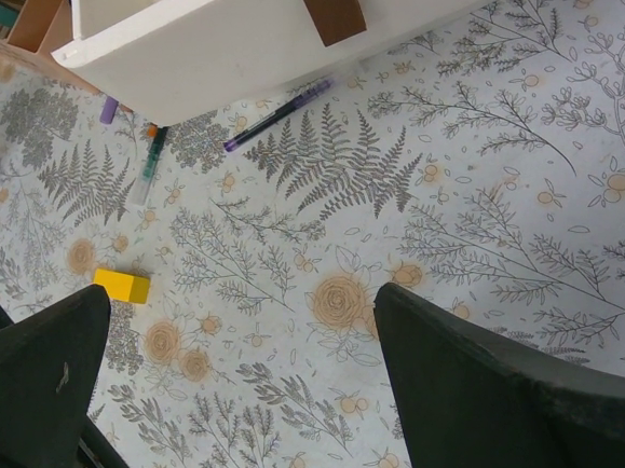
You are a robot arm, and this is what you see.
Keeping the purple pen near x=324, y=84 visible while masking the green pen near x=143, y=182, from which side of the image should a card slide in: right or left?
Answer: left
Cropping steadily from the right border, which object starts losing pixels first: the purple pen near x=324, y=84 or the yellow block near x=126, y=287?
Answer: the purple pen
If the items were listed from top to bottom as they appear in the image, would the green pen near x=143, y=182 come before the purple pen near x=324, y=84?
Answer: no
